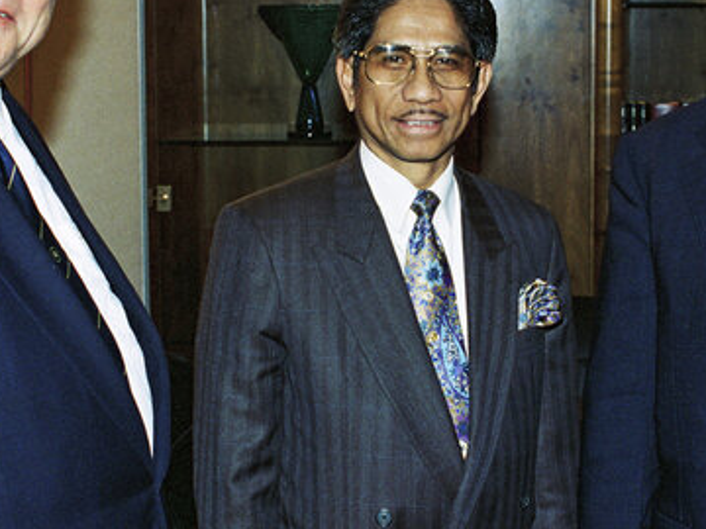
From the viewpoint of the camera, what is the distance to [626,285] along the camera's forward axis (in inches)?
76.5

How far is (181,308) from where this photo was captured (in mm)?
4235

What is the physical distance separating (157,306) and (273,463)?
235 centimetres

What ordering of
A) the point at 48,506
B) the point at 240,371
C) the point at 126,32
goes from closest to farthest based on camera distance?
the point at 48,506 → the point at 240,371 → the point at 126,32

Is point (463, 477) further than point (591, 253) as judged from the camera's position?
No

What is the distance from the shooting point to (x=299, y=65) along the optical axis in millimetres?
4101

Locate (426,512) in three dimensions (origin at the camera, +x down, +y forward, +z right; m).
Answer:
(0.36, 1.85, 0.11)

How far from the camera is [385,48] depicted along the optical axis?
1.95 metres

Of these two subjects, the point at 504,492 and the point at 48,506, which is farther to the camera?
the point at 504,492

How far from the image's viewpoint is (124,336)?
170cm

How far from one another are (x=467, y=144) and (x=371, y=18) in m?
2.09

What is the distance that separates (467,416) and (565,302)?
285 mm

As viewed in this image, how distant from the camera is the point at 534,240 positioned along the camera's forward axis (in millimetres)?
2030

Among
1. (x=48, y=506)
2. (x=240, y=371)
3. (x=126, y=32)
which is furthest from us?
(x=126, y=32)

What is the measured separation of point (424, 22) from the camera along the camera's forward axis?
1.94 meters

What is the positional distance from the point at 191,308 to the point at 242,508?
8.07 feet

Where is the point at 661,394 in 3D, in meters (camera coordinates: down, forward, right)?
(0.20, 1.90, 0.47)

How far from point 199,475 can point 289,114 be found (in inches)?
105

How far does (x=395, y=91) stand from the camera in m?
1.94

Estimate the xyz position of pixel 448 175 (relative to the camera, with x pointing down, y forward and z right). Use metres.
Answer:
(-0.15, 2.04, 0.16)

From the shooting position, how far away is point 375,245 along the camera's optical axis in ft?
6.27

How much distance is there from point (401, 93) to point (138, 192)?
88.9 inches

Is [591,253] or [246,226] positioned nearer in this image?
[246,226]
